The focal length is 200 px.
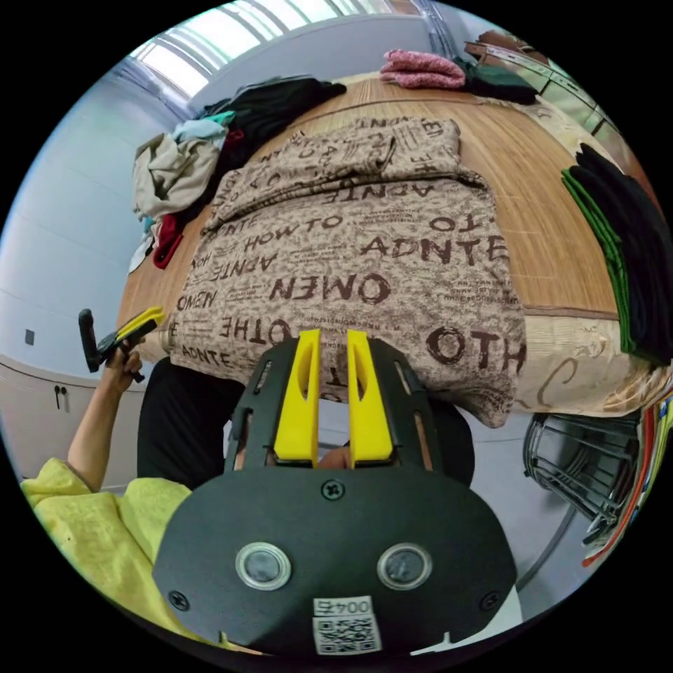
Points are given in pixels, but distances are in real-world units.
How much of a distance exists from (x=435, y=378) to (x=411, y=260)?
0.454 feet

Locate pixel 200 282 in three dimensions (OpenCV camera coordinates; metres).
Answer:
(-0.309, -0.133, 0.377)

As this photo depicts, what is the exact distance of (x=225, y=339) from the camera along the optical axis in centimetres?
30.4

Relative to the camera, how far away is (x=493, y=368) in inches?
6.31

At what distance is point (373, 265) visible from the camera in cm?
23.1

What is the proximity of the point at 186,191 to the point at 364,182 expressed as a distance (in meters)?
0.672

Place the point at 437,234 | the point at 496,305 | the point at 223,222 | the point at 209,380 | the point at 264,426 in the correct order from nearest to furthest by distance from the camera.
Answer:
the point at 264,426 < the point at 496,305 < the point at 437,234 < the point at 223,222 < the point at 209,380

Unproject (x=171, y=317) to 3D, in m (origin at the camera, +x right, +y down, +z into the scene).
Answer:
(-0.421, -0.059, 0.398)

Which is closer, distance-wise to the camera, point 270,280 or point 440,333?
point 440,333

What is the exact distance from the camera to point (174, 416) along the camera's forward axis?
1.122 feet

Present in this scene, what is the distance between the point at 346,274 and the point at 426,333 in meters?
0.122

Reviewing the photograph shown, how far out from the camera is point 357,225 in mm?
254

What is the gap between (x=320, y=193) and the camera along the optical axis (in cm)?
29.7

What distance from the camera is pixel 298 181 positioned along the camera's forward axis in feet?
0.958

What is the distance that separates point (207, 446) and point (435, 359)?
1.666ft

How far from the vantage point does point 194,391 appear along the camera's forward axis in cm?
40.2

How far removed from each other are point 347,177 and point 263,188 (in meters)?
0.207

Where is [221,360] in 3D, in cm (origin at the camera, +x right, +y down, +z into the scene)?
(-20.9, 3.7, 32.8)

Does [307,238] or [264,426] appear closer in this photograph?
[264,426]

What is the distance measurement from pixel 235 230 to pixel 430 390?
478mm

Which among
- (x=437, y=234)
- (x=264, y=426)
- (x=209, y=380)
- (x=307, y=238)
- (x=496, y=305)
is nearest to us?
(x=264, y=426)

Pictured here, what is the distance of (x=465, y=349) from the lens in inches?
6.80

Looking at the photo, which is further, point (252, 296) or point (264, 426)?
point (252, 296)
